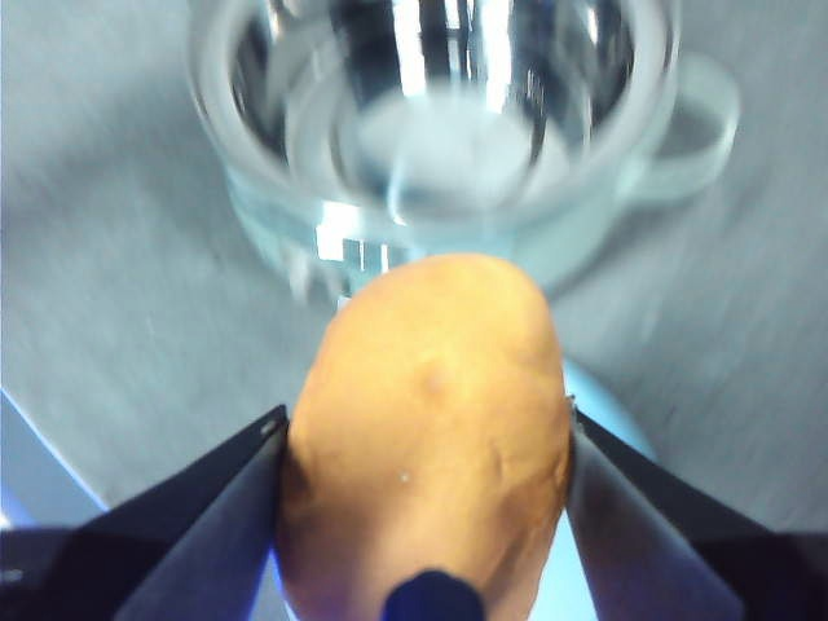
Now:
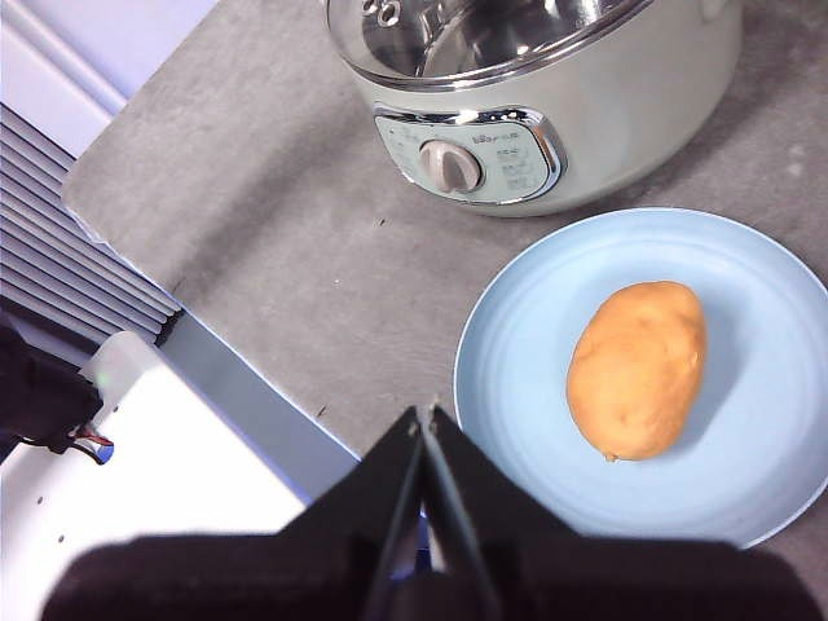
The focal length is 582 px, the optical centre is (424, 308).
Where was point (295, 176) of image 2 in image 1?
[108, 159]
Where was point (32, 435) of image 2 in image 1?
out of view
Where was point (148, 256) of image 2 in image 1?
out of view
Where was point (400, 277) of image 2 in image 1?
[230, 339]
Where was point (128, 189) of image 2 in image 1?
out of view
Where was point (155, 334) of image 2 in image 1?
out of view
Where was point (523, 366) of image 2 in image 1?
hidden
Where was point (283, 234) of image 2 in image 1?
[83, 239]
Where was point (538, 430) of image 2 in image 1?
hidden
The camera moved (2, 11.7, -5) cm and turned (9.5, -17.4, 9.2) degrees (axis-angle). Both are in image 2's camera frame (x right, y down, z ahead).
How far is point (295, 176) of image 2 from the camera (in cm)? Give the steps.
In image 1: (108, 159)
Lens distortion: small
Without the rotation = (108, 159) rotated by (-9.5, 17.4, -9.2) degrees = (304, 301)
Disparity in y = 301 - 176 = 125 px
Pixels from centre = 301 - 308 = -7 px
Depth = (focal length × move down - pixels from centre × move ahead) / disparity = (582 × 11.7 - (-7) × (-5)) / 125 = (6809.4 - 35) / 125 = 6774.4 / 125 = 54.2 cm
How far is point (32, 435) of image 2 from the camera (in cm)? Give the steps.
In image 1: out of view, so can't triangulate
Depth by eye ≈ 46.1 cm
